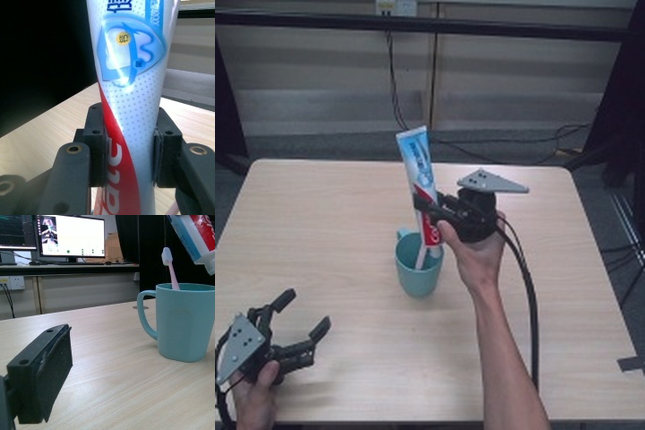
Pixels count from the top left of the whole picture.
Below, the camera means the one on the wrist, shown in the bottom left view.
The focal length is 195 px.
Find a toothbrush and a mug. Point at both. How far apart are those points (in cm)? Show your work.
Toothbrush: at (167, 256), depth ≈ 32.1 cm
Mug: at (184, 322), depth ≈ 25.0 cm
Difference across the image ≈ 11.0 cm
Depth difference = 32.1 - 25.0 = 7.1 cm
Distance = √(difference across the image² + depth difference²) = √(11.0² + 7.1²) = 13.1 cm
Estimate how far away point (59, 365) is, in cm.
8.6
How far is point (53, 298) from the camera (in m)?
1.44
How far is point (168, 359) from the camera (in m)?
0.28
